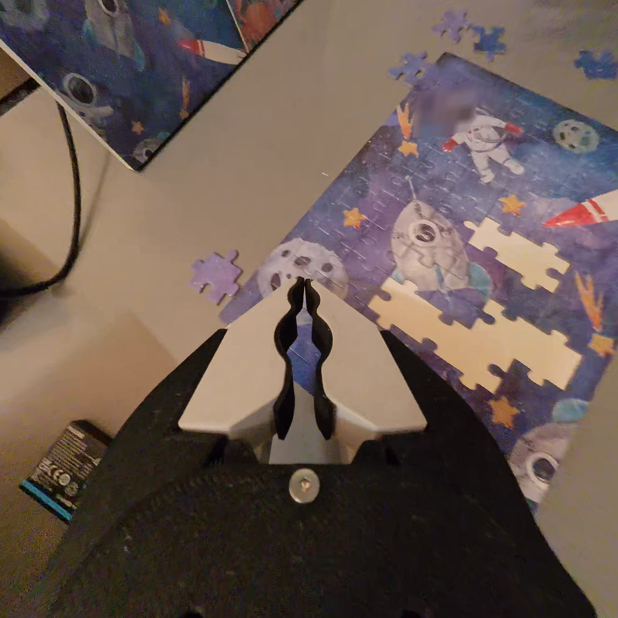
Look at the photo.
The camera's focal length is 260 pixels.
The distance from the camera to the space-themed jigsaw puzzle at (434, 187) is 195 millimeters.
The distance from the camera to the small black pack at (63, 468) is 146 millimeters.
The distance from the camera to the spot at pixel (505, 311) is 170 millimeters.
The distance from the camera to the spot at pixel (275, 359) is 84 millimeters.
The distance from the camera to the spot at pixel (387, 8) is 243 millimeters.
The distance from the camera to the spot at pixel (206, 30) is 201 millimeters.
